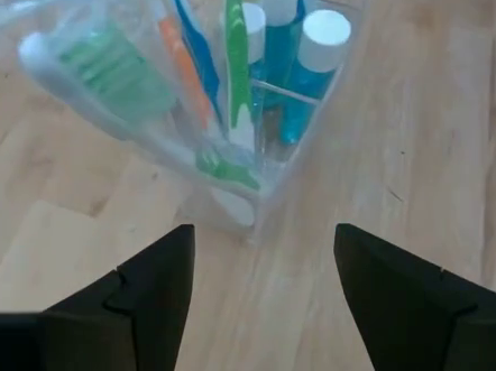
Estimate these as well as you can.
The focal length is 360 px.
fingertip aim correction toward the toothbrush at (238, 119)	6mm left, then 18mm up
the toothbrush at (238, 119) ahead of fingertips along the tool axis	83mm
